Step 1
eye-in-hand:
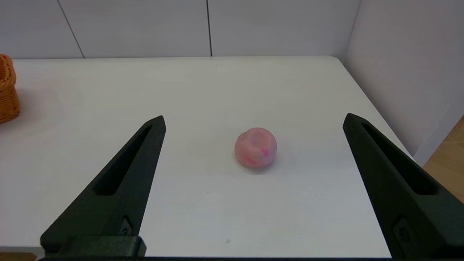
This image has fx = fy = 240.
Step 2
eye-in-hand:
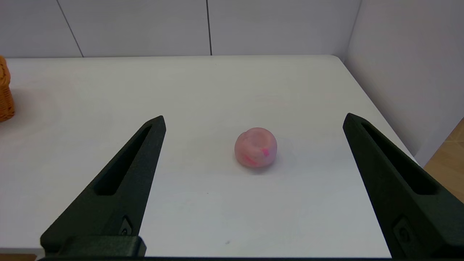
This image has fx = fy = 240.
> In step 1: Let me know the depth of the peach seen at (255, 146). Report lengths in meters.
0.339 m
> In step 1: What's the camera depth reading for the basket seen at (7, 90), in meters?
0.460 m
